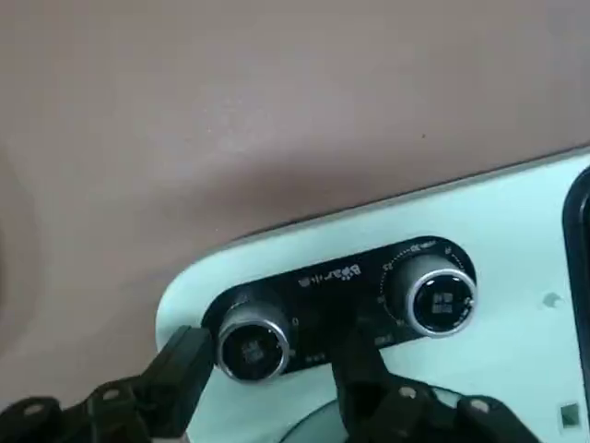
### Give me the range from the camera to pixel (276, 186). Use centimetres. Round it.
21 cm.

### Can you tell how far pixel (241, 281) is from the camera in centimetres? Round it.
17 cm.

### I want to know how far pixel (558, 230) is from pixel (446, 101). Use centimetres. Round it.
9 cm.

